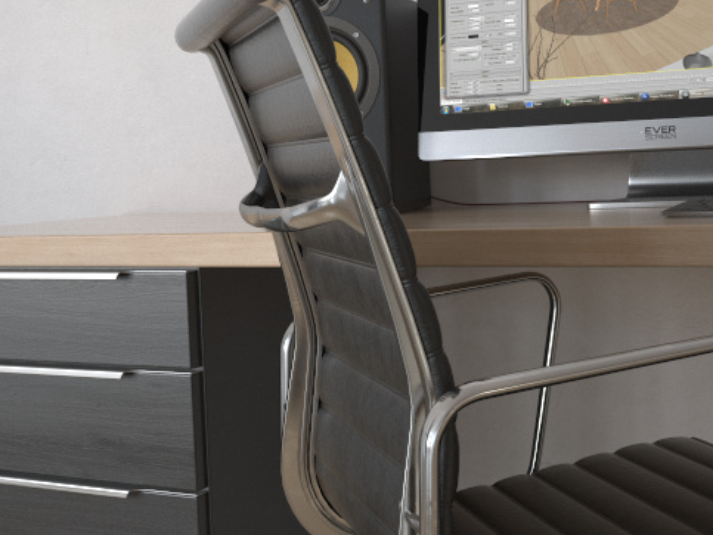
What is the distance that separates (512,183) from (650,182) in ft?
0.77

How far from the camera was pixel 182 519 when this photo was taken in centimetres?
168

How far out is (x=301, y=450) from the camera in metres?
1.45

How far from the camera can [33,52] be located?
2547 millimetres

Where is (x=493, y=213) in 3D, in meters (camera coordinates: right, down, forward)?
(0.19, -0.07, 1.77)

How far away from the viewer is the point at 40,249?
5.79 feet

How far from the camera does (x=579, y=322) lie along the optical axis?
6.60ft

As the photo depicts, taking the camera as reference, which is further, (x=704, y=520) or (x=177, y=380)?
(x=177, y=380)

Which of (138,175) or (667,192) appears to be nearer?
(667,192)

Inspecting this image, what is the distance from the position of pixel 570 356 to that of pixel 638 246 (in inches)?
28.0

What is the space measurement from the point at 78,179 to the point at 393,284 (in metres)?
1.63

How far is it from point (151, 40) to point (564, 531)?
1.38 metres

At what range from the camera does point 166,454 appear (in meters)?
1.68

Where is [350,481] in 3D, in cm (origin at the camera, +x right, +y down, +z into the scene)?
(-1, 20, 129)

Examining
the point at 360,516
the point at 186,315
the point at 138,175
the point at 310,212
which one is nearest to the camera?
the point at 310,212

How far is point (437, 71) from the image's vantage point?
1882mm

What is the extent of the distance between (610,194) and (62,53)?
3.72 feet

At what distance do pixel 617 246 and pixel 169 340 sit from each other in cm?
61

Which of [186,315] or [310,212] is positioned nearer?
[310,212]

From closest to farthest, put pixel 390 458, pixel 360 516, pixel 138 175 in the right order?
pixel 390 458, pixel 360 516, pixel 138 175

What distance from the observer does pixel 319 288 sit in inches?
54.3

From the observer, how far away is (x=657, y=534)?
128 cm

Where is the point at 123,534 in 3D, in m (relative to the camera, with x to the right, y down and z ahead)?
(-0.30, 0.34, 1.73)
